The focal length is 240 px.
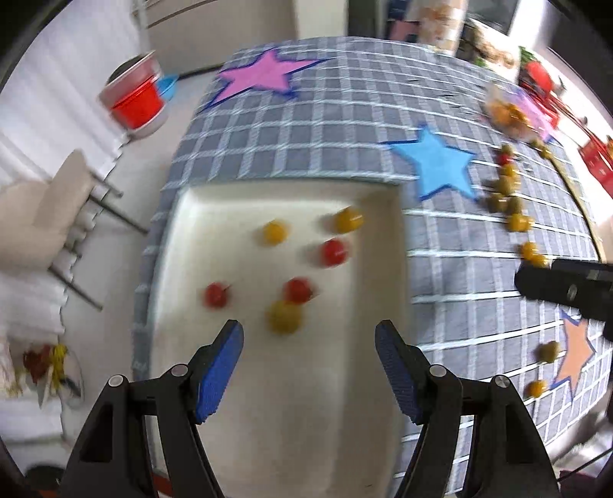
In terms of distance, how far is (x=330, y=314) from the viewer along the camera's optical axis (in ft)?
0.613

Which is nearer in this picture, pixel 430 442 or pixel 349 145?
pixel 430 442

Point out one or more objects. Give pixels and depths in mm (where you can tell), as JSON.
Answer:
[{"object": "red tub", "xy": [134, 101]}, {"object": "orange star", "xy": [574, 352]}, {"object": "pink star", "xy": [264, 74], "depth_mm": 309}, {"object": "white tray", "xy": [291, 402], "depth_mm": 166}, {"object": "beige chair", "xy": [46, 203]}]

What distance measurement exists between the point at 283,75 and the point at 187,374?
16.57 inches

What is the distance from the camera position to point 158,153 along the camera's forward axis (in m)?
1.012

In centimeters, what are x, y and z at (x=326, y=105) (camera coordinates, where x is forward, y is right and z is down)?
(26.7, 2.5, -20.9)

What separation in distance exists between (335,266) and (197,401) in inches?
6.13

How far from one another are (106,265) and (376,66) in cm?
127.7

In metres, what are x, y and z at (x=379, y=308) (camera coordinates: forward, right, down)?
(0.186, 0.059, 0.039)

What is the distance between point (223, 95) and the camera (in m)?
0.296

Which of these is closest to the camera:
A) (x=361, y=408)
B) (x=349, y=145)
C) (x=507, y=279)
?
(x=361, y=408)

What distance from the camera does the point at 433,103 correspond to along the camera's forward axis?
0.262 metres

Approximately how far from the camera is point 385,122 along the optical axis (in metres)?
0.252

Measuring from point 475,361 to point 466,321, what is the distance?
4.1 centimetres

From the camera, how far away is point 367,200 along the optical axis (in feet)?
0.693

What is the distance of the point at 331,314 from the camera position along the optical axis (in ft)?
0.613

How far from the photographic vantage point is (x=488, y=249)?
0.638 feet

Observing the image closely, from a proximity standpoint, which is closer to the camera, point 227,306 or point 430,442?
point 430,442
